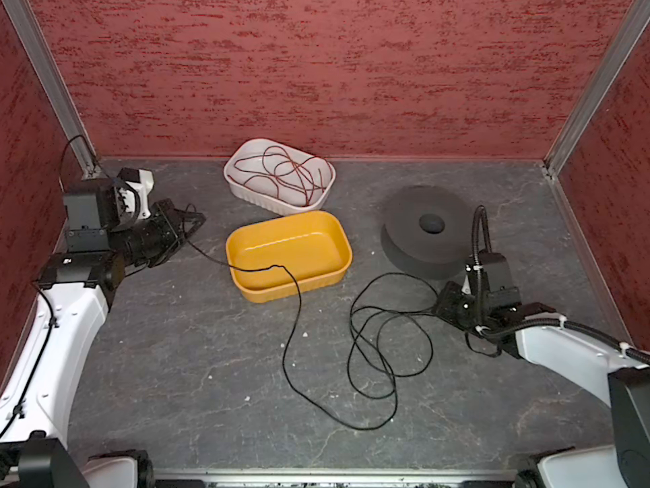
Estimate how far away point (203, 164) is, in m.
1.24
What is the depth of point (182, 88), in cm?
110.6
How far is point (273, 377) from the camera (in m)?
0.89
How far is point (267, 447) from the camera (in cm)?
82.1
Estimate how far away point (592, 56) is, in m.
1.04
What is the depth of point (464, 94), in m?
1.11
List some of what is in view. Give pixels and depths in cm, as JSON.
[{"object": "black cable", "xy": [338, 423], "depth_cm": 83.7}, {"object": "yellow plastic tray", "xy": [314, 249], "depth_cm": 106.8}]
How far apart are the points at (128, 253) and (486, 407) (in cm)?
66.6
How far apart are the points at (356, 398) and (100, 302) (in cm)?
51.4
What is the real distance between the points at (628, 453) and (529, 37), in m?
0.81
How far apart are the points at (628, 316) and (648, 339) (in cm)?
7.4
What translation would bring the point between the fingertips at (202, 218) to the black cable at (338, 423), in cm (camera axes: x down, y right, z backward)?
35.2, 22.6, -3.6
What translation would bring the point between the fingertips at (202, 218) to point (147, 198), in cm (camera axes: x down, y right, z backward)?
-3.2, -6.6, 7.5
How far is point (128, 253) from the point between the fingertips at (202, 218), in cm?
16.1
